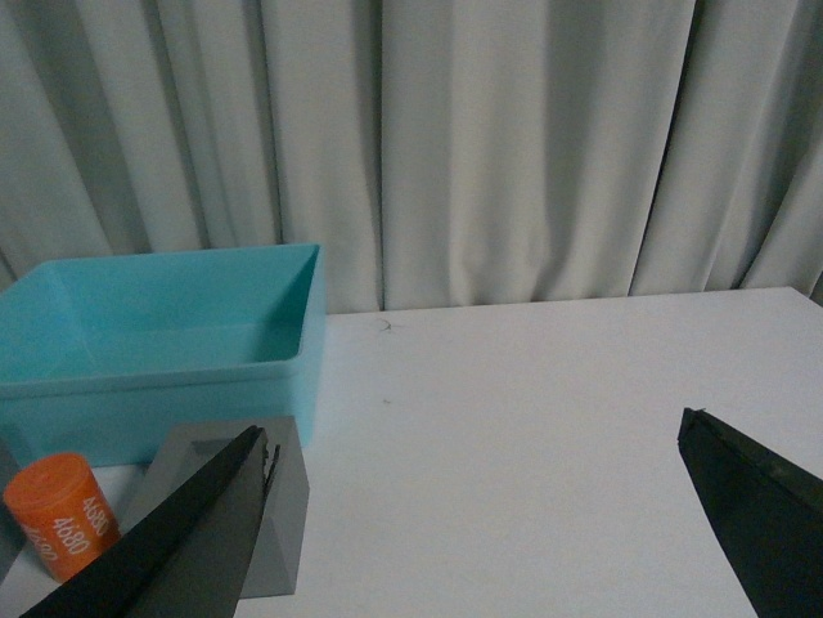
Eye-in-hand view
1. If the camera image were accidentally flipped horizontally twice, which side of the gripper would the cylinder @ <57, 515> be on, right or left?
left
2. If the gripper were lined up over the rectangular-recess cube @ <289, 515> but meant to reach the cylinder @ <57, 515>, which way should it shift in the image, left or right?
left
